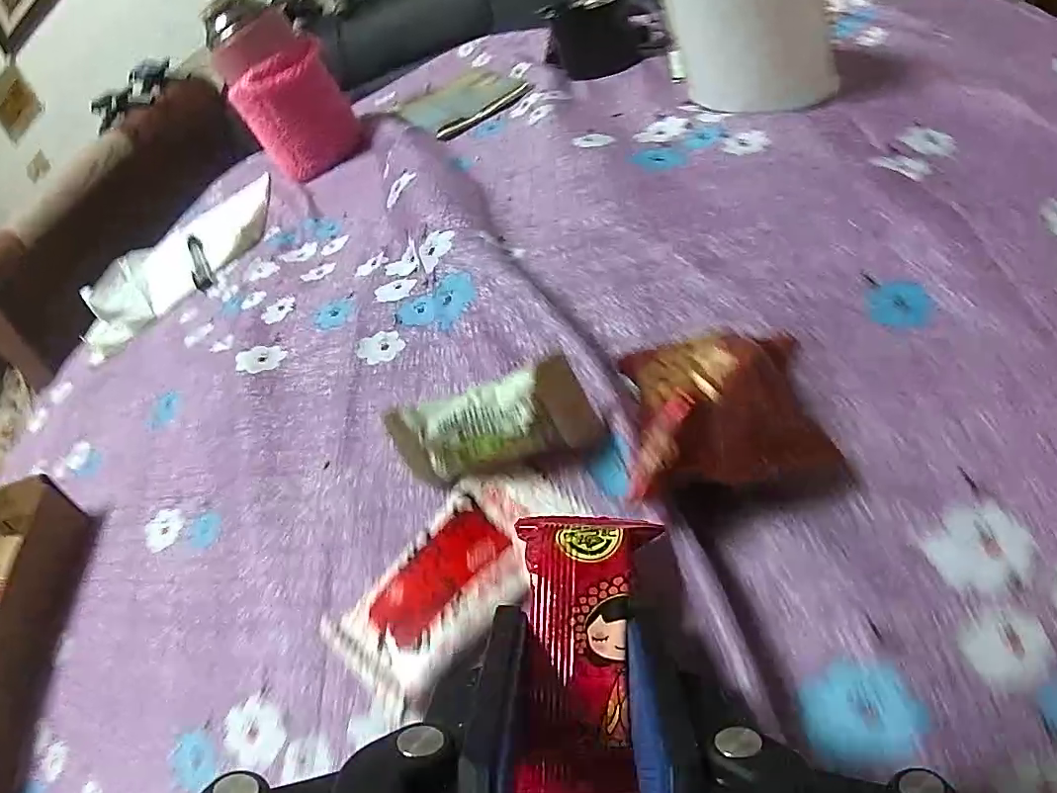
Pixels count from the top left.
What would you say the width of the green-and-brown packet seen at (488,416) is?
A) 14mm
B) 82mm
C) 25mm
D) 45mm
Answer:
C) 25mm
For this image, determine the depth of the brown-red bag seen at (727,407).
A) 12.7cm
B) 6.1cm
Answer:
A) 12.7cm
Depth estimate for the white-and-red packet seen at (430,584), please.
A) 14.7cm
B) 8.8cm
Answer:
A) 14.7cm
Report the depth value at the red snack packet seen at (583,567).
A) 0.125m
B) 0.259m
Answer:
A) 0.125m
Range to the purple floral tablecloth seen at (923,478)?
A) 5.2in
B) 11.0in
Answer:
A) 5.2in
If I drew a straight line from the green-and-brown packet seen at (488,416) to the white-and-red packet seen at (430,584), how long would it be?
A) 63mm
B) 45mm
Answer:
B) 45mm
